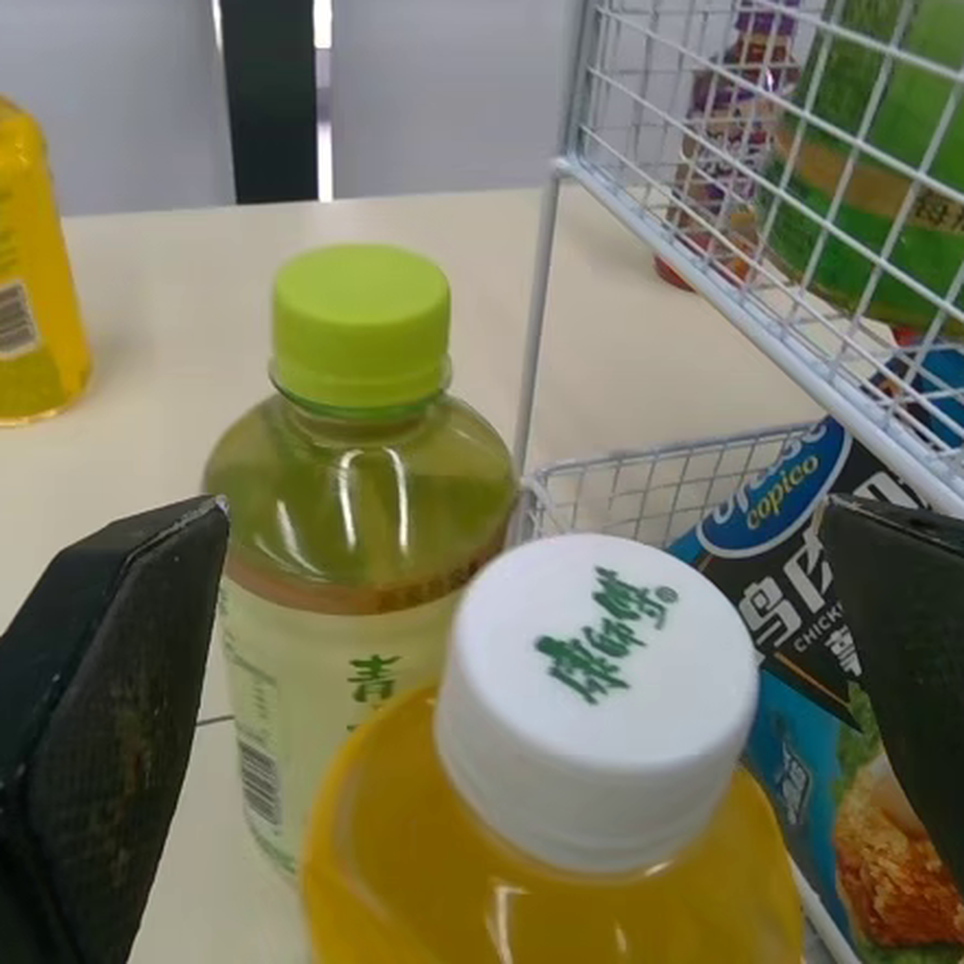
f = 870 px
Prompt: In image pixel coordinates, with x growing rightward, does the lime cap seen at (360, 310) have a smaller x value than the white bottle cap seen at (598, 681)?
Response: yes

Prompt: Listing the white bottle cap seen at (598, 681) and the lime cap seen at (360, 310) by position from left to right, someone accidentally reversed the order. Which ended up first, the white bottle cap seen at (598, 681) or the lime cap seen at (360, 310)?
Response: the white bottle cap

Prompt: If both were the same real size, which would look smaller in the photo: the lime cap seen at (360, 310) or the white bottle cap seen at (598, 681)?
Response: the lime cap

